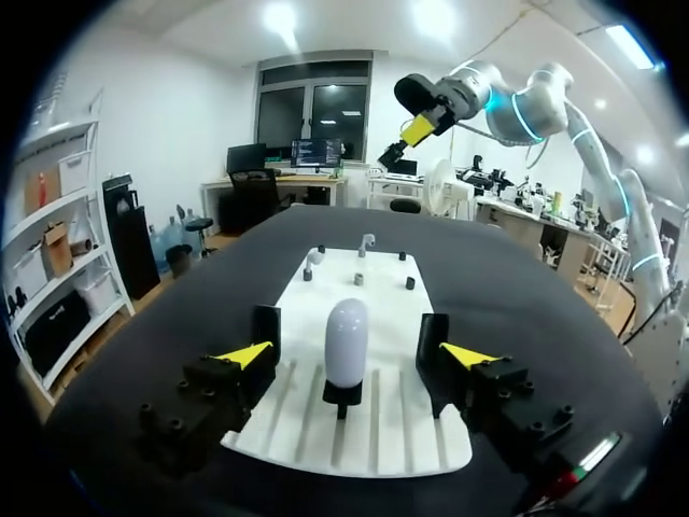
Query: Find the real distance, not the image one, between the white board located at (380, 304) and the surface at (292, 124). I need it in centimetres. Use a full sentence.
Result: In the real scene, the white board located at (380, 304) and the surface at (292, 124) are separated by 322.7 cm, point to point.
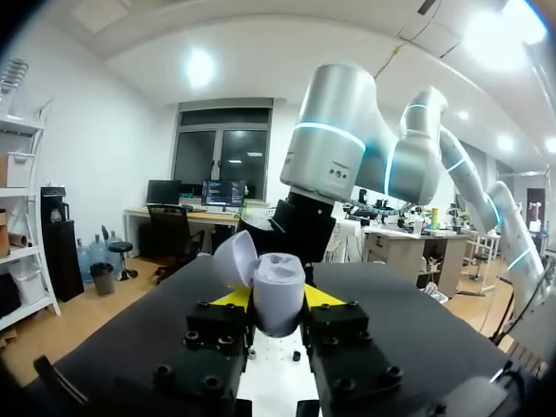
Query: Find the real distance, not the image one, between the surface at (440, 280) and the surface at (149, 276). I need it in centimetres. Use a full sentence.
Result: In the real scene, the surface at (440, 280) and the surface at (149, 276) are separated by 303.0 cm, point to point.
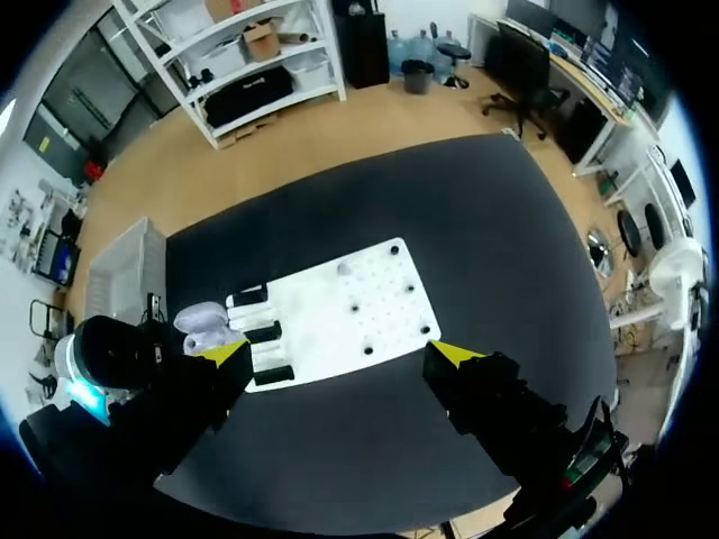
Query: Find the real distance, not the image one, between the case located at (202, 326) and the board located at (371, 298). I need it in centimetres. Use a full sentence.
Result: In the real scene, the case located at (202, 326) and the board located at (371, 298) are separated by 22.5 cm, point to point.
